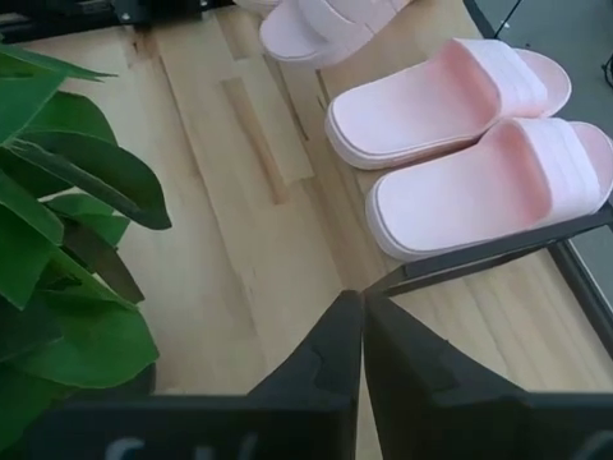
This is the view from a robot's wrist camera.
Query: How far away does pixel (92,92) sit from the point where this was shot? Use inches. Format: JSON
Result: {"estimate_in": 21.8}
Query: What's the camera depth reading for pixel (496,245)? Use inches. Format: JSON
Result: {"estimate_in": 12.7}
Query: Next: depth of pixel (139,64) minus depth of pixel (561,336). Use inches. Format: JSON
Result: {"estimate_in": 3.5}
